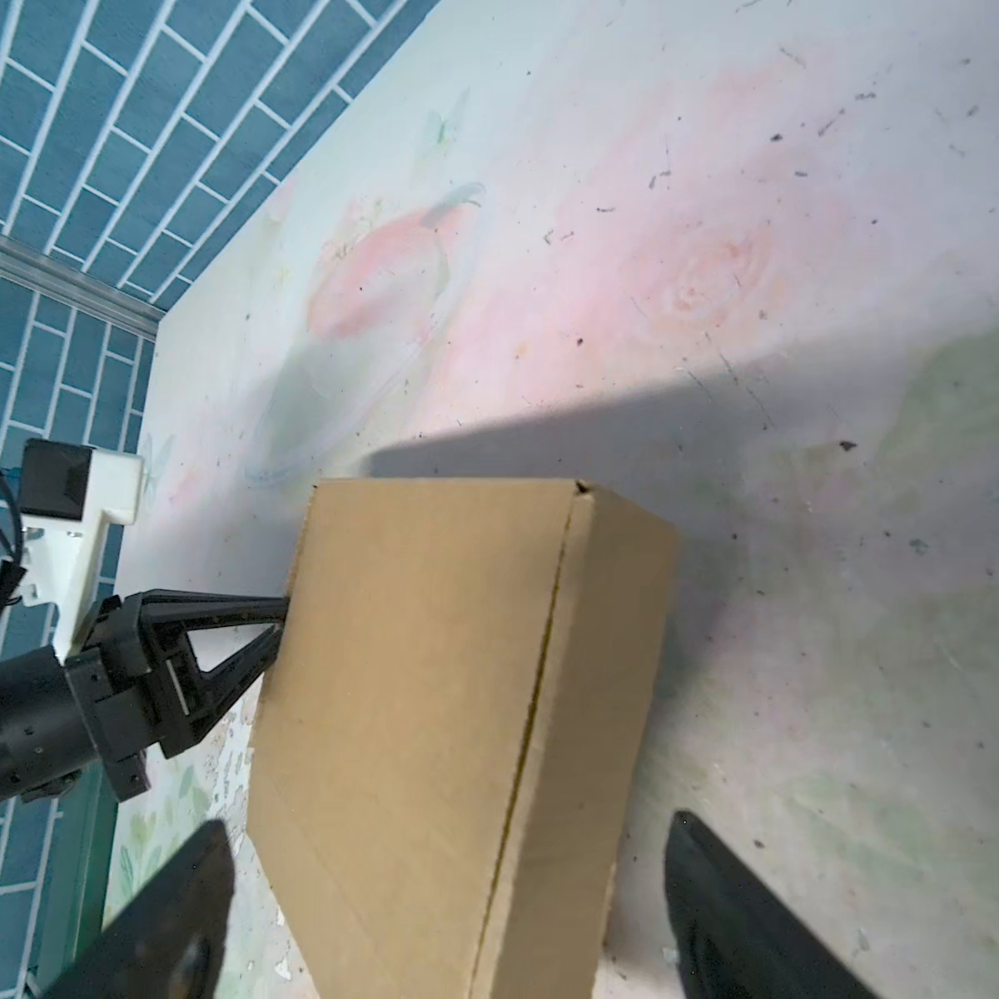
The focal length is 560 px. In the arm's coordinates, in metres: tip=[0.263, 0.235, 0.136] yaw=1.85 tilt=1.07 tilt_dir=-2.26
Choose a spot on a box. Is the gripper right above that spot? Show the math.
Box: pixel (456, 695)
Where the gripper would land: (723, 793)
Offset right in the image ≈ -0.049 m
Offset up in the image ≈ 0.026 m
Image right, in the arm's axes = (cos(yaw), sin(yaw)) = (cos(1.85), sin(1.85)) = (-0.276, 0.961)
Image up, in the arm's axes = (-sin(yaw), cos(yaw)) = (-0.961, -0.276)
Move = offset right * image right + offset up * image up = -0.049 * (-0.276, 0.961) + 0.026 * (-0.961, -0.276) = (-0.011, -0.054) m
Target = tip + move = (0.263, 0.235) + (-0.011, -0.054) = (0.252, 0.181) m
Length of the move = sqrt((-0.011)^2 + (-0.054)^2) = 0.055 m
Lined up (within 0.02 m)? 0.055 >= 0.02, so no
